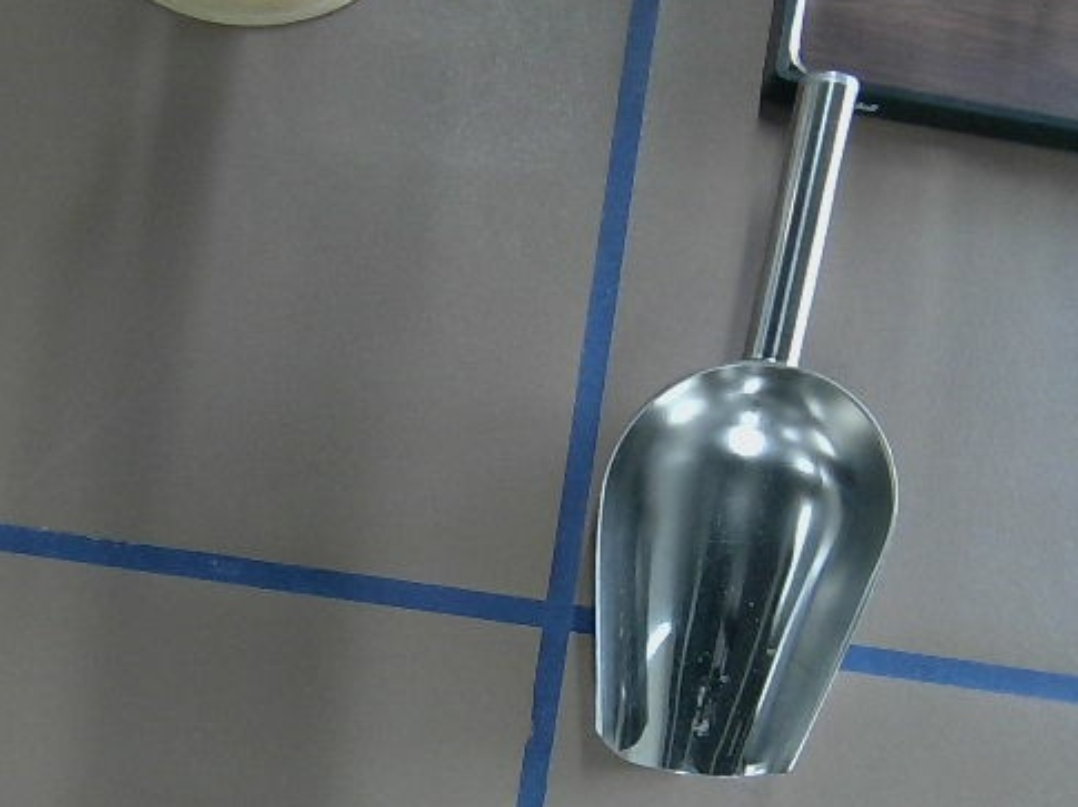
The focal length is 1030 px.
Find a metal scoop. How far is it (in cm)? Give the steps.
Position in the image: (745, 565)
Edge pixels: (661, 392), (895, 470)
Size in the image = sqrt((895 - 661)^2 + (470 - 392)^2) = 247 px
Real size ≈ 8.3 cm
Depth = focal length * real size / size in the image = 1030 * 8.3 / 247 = 34.6 cm
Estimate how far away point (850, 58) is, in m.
0.383
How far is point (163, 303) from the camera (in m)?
0.376
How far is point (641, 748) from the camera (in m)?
0.366
